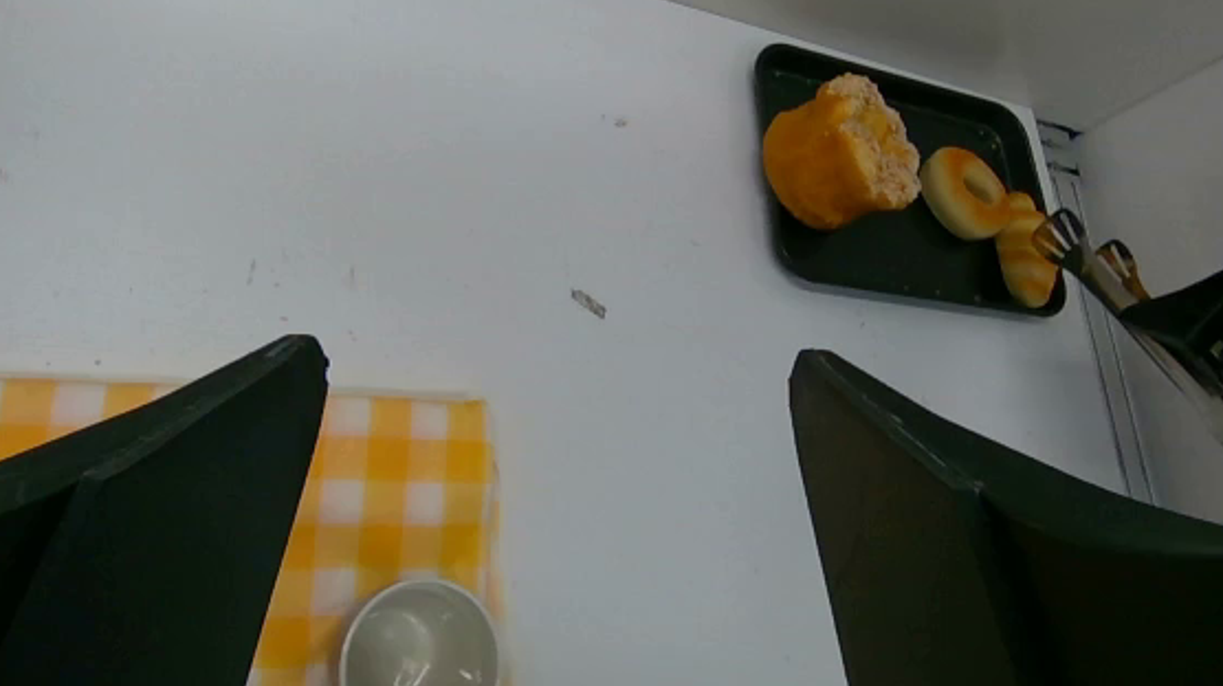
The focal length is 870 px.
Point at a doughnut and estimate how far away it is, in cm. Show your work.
Position in the image: (962, 187)
Edges: (929, 159), (999, 229)
Size in the image = sqrt((999 - 929)^2 + (229 - 159)^2) = 99 px
Real size ≈ 9.6 cm
Distance = focal length * real size / size in the image = 870 * 9.6 / 99 = 84.4 cm
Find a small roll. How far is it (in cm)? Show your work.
Position in the image: (1030, 275)
Edges: (1009, 197), (1040, 307)
Size in the image = sqrt((1040 - 1009)^2 + (307 - 197)^2) = 114 px
Real size ≈ 11.7 cm
Distance = focal length * real size / size in the image = 870 * 11.7 / 114 = 89.3 cm
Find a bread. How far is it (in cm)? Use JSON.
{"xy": [839, 157], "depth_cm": 69.7}
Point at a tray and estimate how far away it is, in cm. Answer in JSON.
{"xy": [898, 253], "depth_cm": 80.5}
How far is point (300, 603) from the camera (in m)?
0.50
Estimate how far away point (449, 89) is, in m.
0.67
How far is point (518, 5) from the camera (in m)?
0.73
